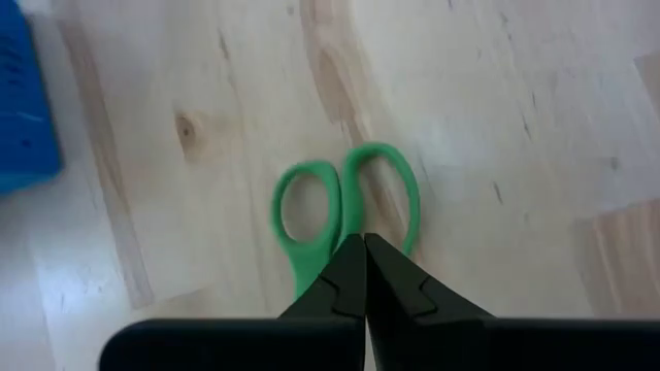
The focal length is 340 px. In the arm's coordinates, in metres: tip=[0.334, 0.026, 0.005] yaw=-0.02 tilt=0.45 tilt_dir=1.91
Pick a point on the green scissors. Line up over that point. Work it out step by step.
Green scissors: pixel (310, 254)
Spot straight below the gripper: (368, 241)
Gap right in the image ≈ -0.023 m
Gap up in the image ≈ -0.004 m
Image right, in the arm's axes = (cos(yaw), sin(yaw)) = (cos(-0.02), sin(-0.02)) = (1.000, -0.020)
Image up, in the arm's axes = (-sin(yaw), cos(yaw)) = (0.020, 1.000)
Move = gap right × image right + gap up × image up = -0.023 × (1.000, -0.020) + (-0.004) × (0.020, 1.000) = (-0.023, -0.004) m
New position = tip + move = (0.334, 0.026) + (-0.023, -0.004) = (0.311, 0.022) m
Distance to move = √((-0.023)² + (-0.004)²) = 0.023 m
Lined up already (within 0.02 m)? 0.023 ≥ 0.02, so no
